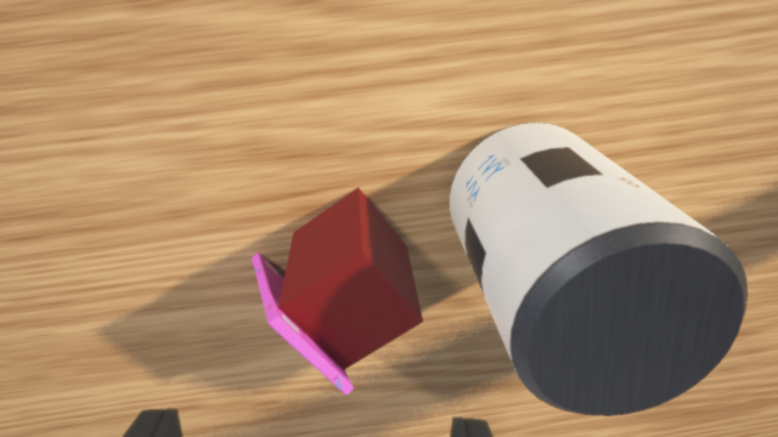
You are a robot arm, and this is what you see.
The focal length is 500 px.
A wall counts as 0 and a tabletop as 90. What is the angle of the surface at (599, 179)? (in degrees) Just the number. 0
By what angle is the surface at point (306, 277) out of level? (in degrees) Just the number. 90
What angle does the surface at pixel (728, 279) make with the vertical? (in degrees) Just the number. 89
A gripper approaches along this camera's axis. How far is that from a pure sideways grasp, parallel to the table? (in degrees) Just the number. 63
